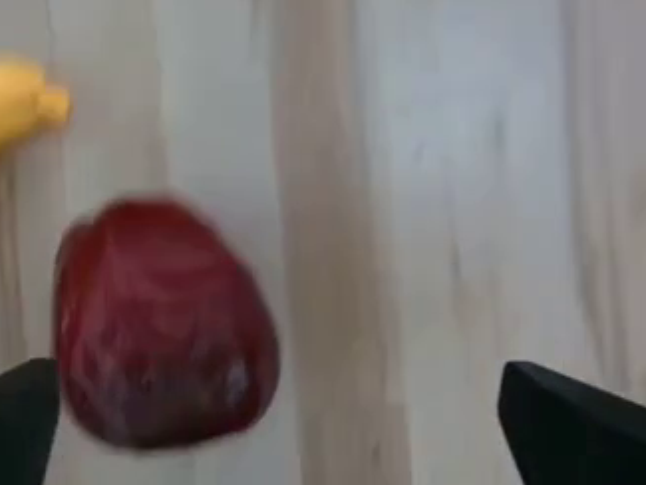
**Question:** the depth at the surface at 92,360 (cm)?
**Answer:** ~19.0 centimetres

**Question:** Now find how far the surface at 40,231 is from the surface at 203,334. Report lengths in cm.
**Answer:** ~10.7 centimetres

**Question:** depth of the surface at 40,231
Report lengths in cm.
**Answer:** ~25.7 centimetres

**Question:** how far away is the surface at 201,404 from the surface at 22,6
Report lengths in cm.
**Answer:** ~18.2 centimetres

**Question:** Find the distance between the surface at 509,239 and the surface at 460,484. Report lengths in cm.
**Answer:** ~9.9 centimetres

**Question:** Say how much deeper the surface at 460,484 sits than the surface at 201,404. Report lengths in cm.
**Answer:** ~7.0 centimetres

**Question:** Please tell me the depth of the surface at 509,239 as seen from the camera. Report lengths in cm.
**Answer:** ~26.5 centimetres

